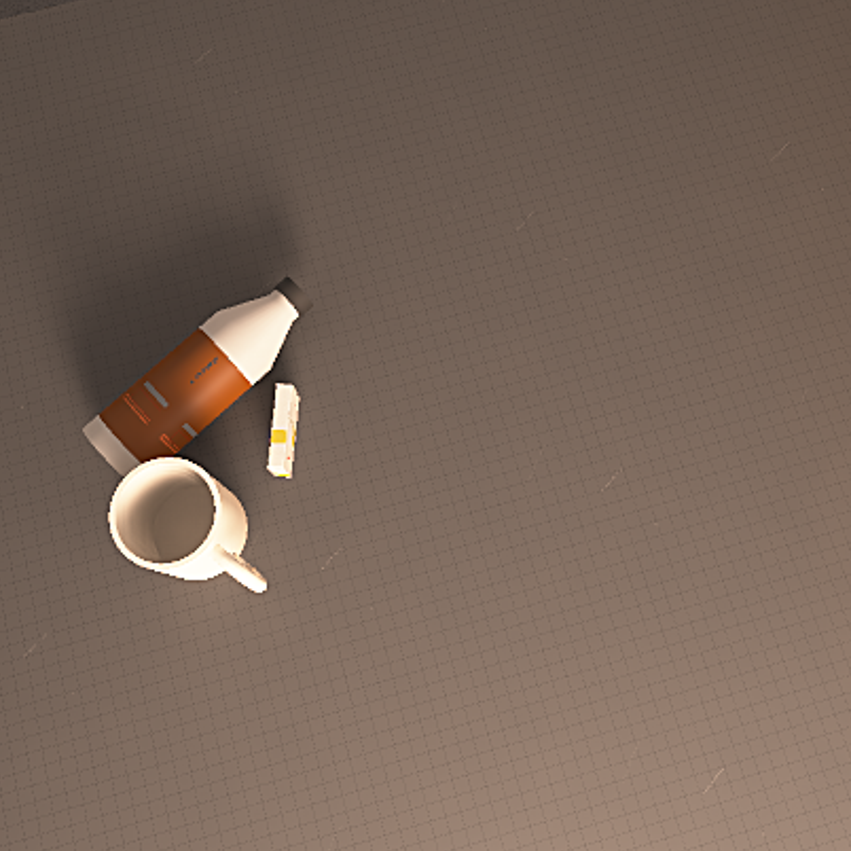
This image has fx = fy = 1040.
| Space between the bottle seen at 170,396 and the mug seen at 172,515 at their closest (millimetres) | 12 |
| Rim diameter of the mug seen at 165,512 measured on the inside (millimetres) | 65 |
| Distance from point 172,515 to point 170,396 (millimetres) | 92 |
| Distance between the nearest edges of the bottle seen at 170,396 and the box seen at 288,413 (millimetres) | 16 |
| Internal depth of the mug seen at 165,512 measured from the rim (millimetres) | 90 |
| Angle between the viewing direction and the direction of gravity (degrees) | 12 |
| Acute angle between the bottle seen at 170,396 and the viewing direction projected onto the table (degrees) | 50 |
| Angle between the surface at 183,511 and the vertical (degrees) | 90 |
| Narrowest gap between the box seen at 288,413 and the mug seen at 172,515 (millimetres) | 32 |
